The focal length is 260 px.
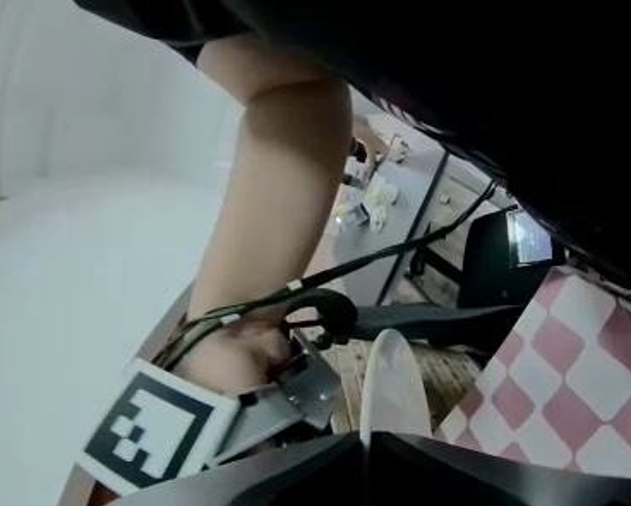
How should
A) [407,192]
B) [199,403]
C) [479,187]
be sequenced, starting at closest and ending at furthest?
[199,403], [479,187], [407,192]

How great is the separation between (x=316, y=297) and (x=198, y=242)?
89.4 centimetres

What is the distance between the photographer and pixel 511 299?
26.01 inches

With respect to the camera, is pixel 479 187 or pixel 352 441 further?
pixel 479 187

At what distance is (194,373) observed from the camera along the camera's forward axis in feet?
0.490

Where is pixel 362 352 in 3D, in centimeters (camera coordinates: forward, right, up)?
(91.4, 17.2, -37.4)

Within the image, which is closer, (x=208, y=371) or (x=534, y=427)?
(x=208, y=371)

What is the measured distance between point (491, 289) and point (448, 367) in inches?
15.13

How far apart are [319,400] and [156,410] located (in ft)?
0.341

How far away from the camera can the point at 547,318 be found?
0.299 meters

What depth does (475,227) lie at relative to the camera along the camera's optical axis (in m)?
0.949

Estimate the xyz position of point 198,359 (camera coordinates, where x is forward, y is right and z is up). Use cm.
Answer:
(15.6, -7.8, -6.6)

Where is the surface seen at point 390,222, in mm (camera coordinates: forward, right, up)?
(1128, 325, 144)

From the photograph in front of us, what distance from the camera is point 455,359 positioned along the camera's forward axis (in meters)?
0.957

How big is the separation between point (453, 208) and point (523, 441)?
166.2 cm

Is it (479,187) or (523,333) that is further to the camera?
(479,187)

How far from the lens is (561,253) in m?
0.311

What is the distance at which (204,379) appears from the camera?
145 mm

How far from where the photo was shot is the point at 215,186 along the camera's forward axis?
2.425m

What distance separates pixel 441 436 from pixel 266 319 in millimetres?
509

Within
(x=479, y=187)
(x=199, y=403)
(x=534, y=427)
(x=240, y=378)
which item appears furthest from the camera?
(x=479, y=187)

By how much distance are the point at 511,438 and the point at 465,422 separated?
113mm

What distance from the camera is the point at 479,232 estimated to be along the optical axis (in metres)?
0.918
